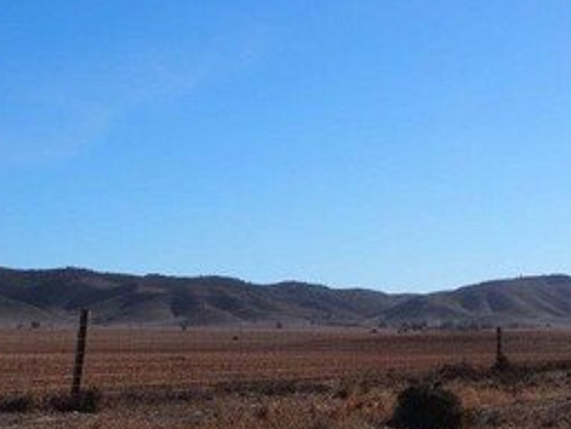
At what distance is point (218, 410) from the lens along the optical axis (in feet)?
95.6

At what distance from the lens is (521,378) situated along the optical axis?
44944 mm

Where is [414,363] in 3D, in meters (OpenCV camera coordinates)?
(6.88, 7.95, 65.63)

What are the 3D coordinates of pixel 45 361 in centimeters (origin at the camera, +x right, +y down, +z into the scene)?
(-1244, 762, 6463)

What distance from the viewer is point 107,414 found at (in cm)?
2818

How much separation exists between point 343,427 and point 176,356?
172 feet

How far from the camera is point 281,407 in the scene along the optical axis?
28.4 metres

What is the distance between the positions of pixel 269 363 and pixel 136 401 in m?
32.2

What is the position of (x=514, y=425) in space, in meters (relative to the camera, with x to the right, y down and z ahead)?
(4.84, 4.46, 25.91)

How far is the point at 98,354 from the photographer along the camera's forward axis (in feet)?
254

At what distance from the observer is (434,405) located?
24903 mm

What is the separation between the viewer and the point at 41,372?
5206 centimetres

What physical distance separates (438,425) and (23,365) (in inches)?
1479

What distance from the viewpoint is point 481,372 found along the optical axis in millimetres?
48141

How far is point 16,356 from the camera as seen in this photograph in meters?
72.3
